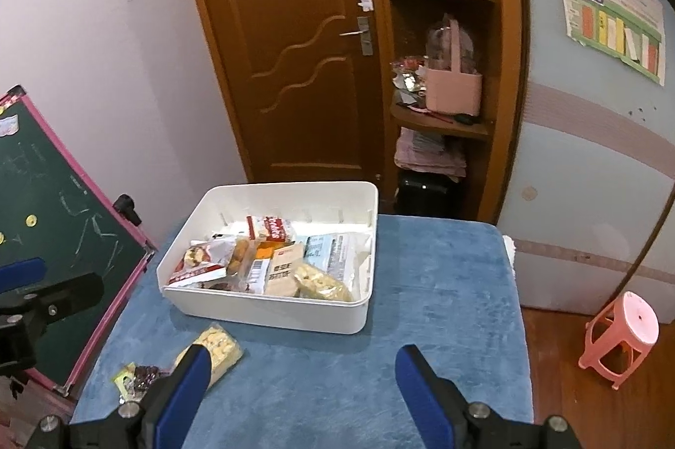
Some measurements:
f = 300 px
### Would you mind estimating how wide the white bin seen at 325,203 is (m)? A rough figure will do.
0.33 m

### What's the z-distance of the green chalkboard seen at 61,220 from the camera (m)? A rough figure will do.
0.58 m

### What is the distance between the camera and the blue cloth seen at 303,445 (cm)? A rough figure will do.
30 cm

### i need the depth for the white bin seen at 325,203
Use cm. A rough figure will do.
52 cm

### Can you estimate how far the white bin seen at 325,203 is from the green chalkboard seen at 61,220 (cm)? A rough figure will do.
66 cm

